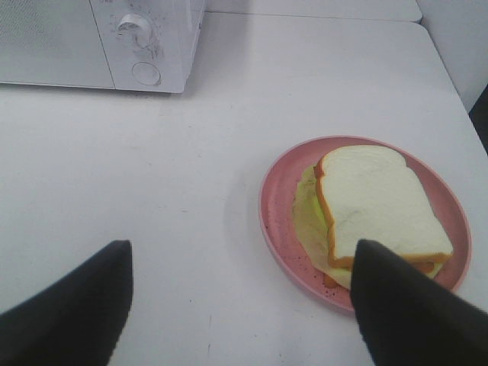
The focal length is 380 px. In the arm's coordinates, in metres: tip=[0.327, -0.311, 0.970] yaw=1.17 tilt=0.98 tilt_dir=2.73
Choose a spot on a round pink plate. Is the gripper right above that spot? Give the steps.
Round pink plate: pixel (278, 188)
Where the gripper would land: below the image
Error right in the image: about 0.051 m
Error up in the image: about 0.181 m
Image right, in the arm's axes = (cos(yaw), sin(yaw)) = (cos(1.17), sin(1.17)) = (0.390, 0.921)
Image up, in the arm's axes = (-sin(yaw), cos(yaw)) = (-0.921, 0.390)
Move = error right * image right + error up * image up = 0.051 * (0.390, 0.921) + 0.181 * (-0.921, 0.390) = (-0.147, 0.118) m
New position = tip + move = (0.327, -0.311) + (-0.147, 0.118) = (0.180, -0.193) m
Distance to move = sqrt((-0.147)^2 + 0.118^2) = 0.189 m
Lined up (within 0.02 m)? 0.189 >= 0.02, so no
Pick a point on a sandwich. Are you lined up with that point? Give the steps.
Sandwich: pixel (361, 192)
Where the gripper would land: below the image
Error right in the image: about 0.125 m
Error up in the image: about 0.149 m
Image right, in the arm's axes = (cos(yaw), sin(yaw)) = (cos(1.17), sin(1.17)) = (0.390, 0.921)
Image up, in the arm's axes = (-sin(yaw), cos(yaw)) = (-0.921, 0.390)
Move = error right * image right + error up * image up = 0.125 * (0.390, 0.921) + 0.149 * (-0.921, 0.390) = (-0.088, 0.173) m
New position = tip + move = (0.327, -0.311) + (-0.088, 0.173) = (0.239, -0.138) m
Distance to move = sqrt((-0.088)^2 + 0.173^2) = 0.194 m
Lined up (within 0.02 m)? 0.194 >= 0.02, so no
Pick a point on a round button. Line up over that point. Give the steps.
Round button: pixel (146, 74)
Where the gripper would land: below the image
Error right in the image: about -0.112 m
Error up in the image: about 0.341 m
Image right, in the arm's axes = (cos(yaw), sin(yaw)) = (cos(1.17), sin(1.17)) = (0.390, 0.921)
Image up, in the arm's axes = (-sin(yaw), cos(yaw)) = (-0.921, 0.390)
Move = error right * image right + error up * image up = -0.112 * (0.390, 0.921) + 0.341 * (-0.921, 0.390) = (-0.358, 0.030) m
New position = tip + move = (0.327, -0.311) + (-0.358, 0.030) = (-0.031, -0.281) m
Distance to move = sqrt((-0.358)^2 + 0.030^2) = 0.359 m
Lined up before the move (within 0.02 m)? 0.359 >= 0.02, so no
